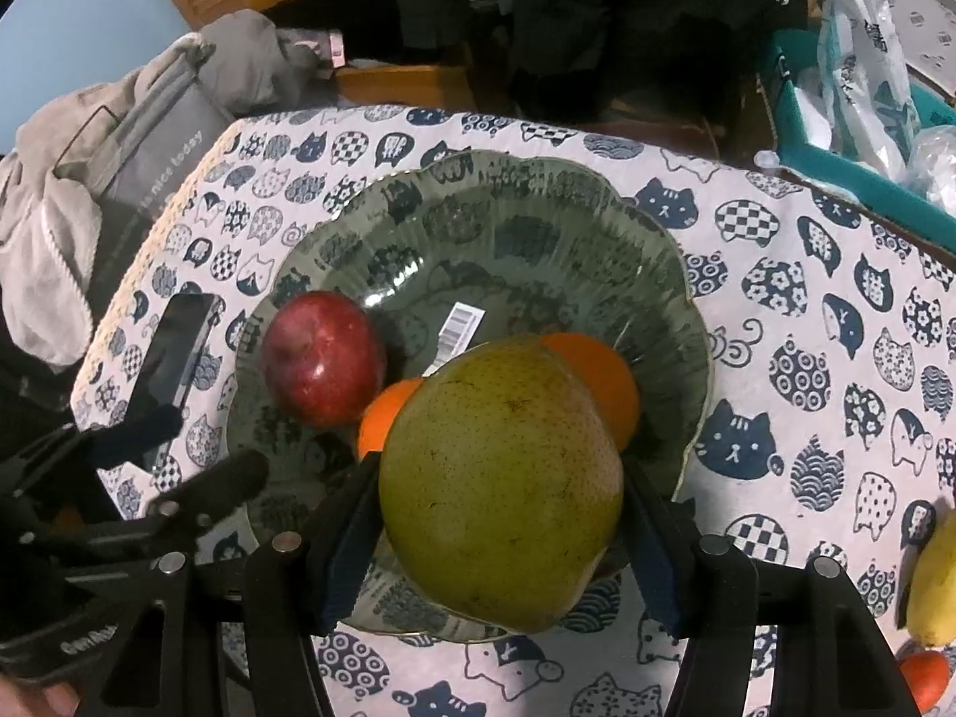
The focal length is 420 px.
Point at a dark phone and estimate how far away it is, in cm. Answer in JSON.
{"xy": [164, 381], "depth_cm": 26.1}
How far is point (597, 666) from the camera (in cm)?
14.2
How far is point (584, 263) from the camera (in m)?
0.225
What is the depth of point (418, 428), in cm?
9.2
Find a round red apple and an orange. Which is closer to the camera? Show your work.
Round red apple: at (324, 357), depth ≈ 18.6 cm
Orange: at (605, 372), depth ≈ 16.2 cm
Compare the depths: 16.2 < 18.6
Answer: orange
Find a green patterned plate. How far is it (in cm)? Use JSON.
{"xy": [534, 242], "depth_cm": 24.4}
